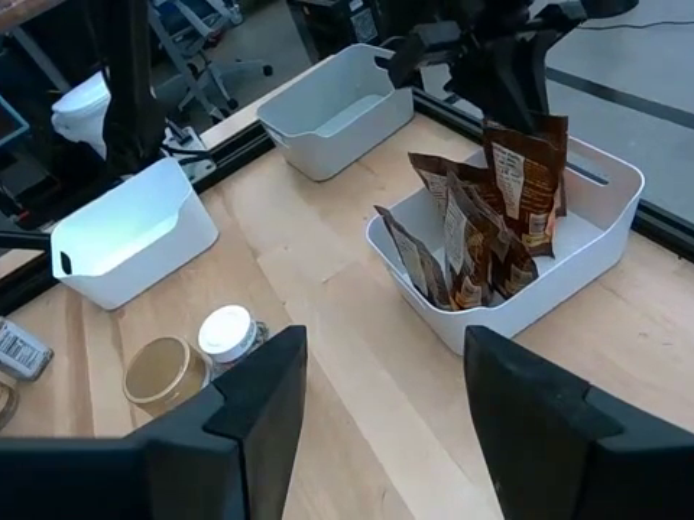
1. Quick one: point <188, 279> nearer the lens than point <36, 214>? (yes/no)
yes
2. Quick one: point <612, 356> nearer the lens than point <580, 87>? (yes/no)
yes
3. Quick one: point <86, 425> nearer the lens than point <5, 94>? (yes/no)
yes
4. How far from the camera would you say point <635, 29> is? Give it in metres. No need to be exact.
approximately 2.1m
